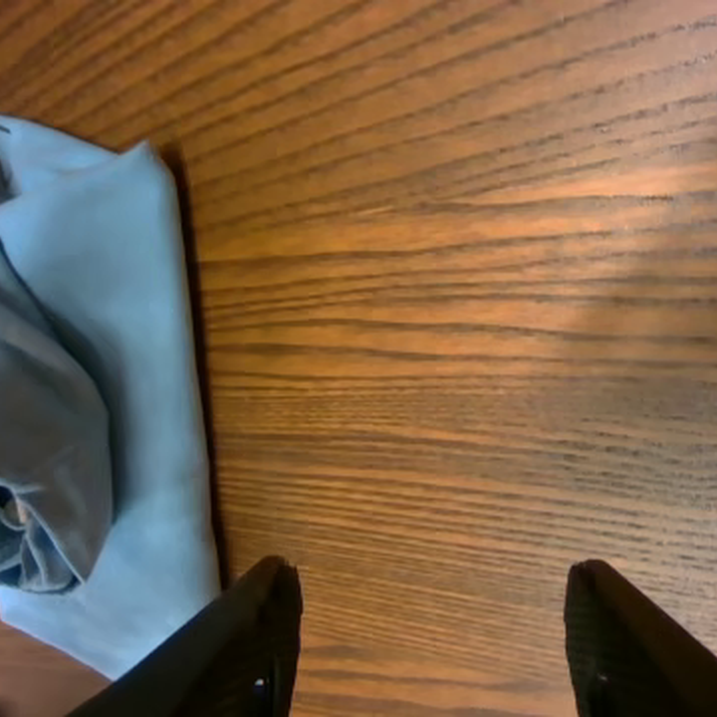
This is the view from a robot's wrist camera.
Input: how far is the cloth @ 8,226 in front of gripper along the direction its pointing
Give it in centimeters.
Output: 16.0 centimeters
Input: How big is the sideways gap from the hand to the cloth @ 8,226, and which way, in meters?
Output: Left: 0.155 meters
